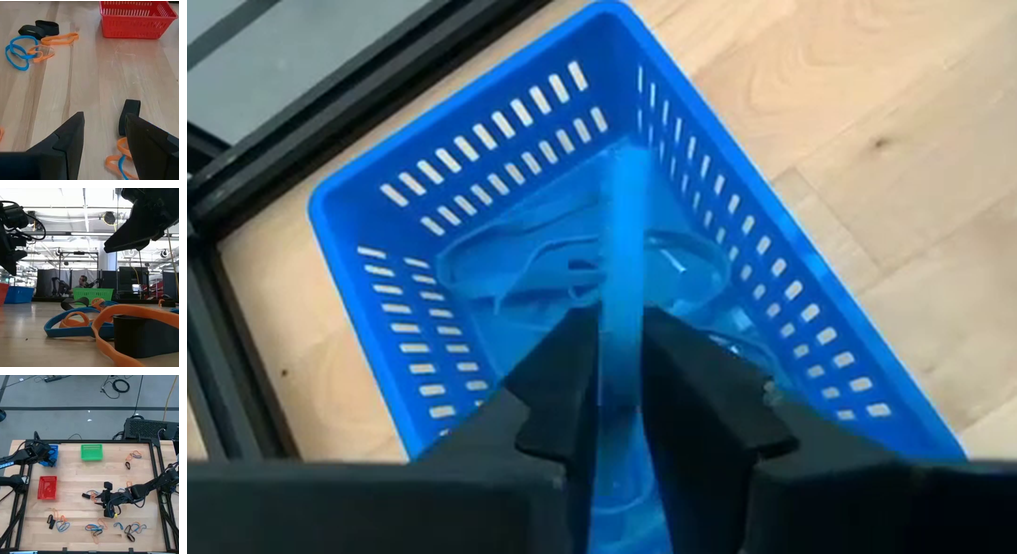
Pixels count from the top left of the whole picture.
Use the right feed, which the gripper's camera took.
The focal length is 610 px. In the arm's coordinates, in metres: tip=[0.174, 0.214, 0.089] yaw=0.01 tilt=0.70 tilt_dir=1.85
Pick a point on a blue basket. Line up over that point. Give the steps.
Blue basket: at (385, 233)
Going straight down, the gripper lands at: (655, 387)
Gap right in the image ≈ -0.085 m
Gap up in the image ≈ 0.050 m
Image right, in the arm's axes = (cos(yaw), sin(yaw)) = (cos(0.01), sin(0.01)) = (1.000, 0.010)
Image up, in the arm's axes = (-sin(yaw), cos(yaw)) = (-0.010, 1.000)
Move = gap right × image right + gap up × image up = -0.085 × (1.000, 0.010) + 0.050 × (-0.010, 1.000) = (-0.086, 0.049) m
New position = tip + move = (0.174, 0.214) + (-0.086, 0.049) = (0.088, 0.263) m
Length of the move = √((-0.086)² + 0.049²) = 0.099 m
Lined up already (within 0.02 m)? 0.099 ≥ 0.02, so no
